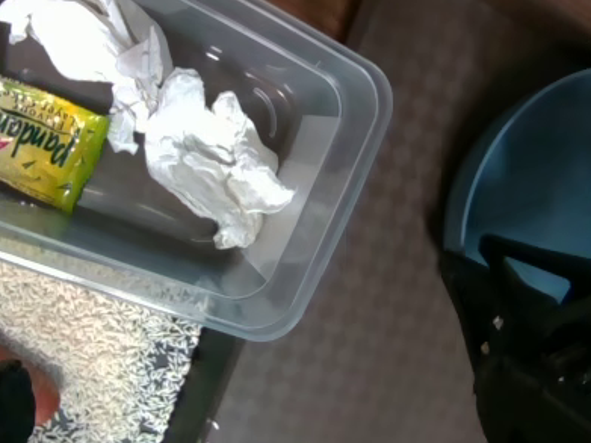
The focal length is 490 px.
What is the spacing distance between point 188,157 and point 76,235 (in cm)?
7.1

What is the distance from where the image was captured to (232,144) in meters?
0.26

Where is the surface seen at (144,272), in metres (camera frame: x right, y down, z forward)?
(-0.069, 0.023, 0.219)

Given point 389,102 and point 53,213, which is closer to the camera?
point 389,102

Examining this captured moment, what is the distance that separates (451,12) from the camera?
0.32m

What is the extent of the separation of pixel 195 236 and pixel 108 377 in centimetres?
10.2

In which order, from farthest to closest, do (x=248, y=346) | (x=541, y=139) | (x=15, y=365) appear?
1. (x=541, y=139)
2. (x=248, y=346)
3. (x=15, y=365)

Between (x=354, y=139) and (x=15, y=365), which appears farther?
(x=354, y=139)

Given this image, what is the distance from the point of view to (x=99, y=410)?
297 mm

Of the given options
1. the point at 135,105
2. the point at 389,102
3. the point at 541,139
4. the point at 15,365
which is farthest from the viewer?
the point at 541,139

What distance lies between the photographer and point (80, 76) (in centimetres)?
24.6

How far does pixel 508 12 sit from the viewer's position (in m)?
0.34

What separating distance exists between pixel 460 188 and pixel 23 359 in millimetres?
283

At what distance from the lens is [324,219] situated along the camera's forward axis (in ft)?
0.74

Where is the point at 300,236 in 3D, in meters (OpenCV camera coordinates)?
(0.002, 0.007, 0.238)

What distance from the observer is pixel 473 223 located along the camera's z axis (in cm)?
35.7

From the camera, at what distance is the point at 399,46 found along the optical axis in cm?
31.6

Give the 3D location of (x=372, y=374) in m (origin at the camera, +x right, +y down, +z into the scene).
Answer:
(0.054, 0.109, 0.359)

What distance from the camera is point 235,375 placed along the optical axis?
32.3cm

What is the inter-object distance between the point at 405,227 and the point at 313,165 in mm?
115

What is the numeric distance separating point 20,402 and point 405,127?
0.29 m

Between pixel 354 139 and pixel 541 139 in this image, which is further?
pixel 541 139

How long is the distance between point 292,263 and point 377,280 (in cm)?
12.7
